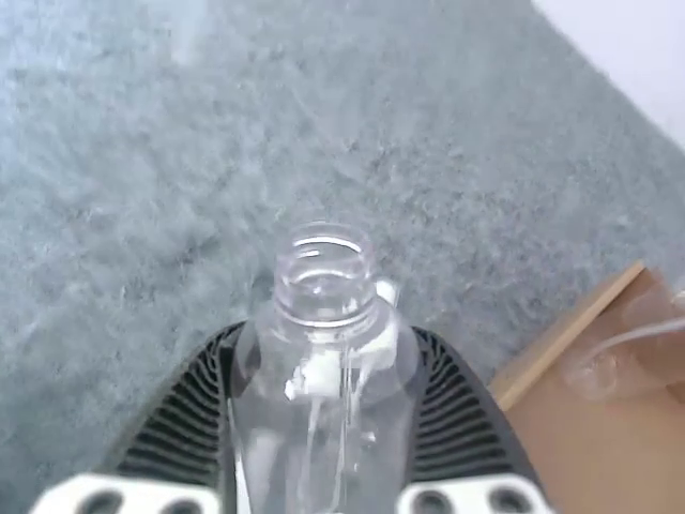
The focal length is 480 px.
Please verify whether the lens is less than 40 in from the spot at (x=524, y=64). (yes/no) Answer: Yes
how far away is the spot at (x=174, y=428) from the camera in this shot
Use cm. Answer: About 8.8 cm
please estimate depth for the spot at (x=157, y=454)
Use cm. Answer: About 8.2 cm
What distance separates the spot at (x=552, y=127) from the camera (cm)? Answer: About 36.4 cm
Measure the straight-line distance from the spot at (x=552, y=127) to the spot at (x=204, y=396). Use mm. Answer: About 348 mm
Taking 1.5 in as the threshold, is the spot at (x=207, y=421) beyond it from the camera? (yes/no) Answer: Yes
